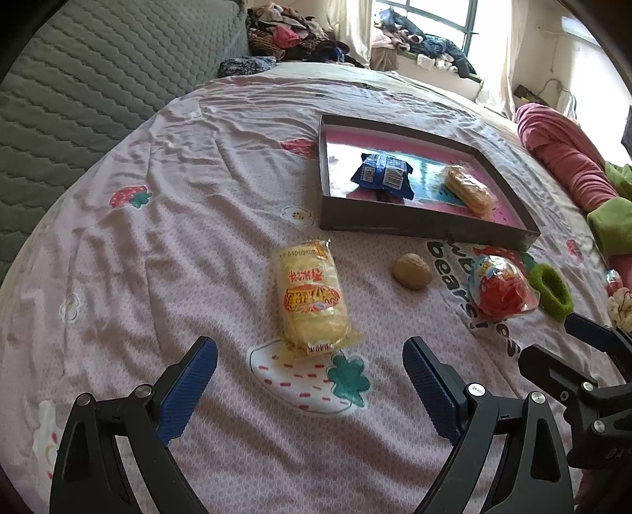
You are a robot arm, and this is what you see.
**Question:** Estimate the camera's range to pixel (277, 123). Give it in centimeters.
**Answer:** About 36.5 centimeters.

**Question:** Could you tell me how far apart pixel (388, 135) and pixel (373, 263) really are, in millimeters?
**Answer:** About 279 millimeters.

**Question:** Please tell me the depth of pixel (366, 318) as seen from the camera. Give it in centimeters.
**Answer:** About 17.7 centimeters.

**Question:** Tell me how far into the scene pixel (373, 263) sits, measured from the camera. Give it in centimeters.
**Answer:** About 21.2 centimeters.

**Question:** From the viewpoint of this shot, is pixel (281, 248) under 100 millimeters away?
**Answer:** No.

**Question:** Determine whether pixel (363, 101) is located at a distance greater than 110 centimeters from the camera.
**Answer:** No.

